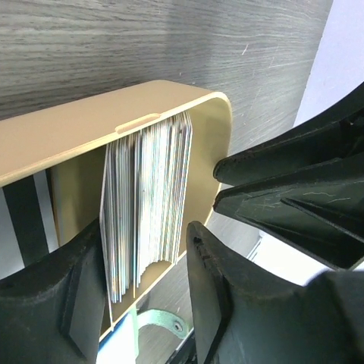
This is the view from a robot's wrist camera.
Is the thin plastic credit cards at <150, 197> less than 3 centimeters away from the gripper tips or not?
yes
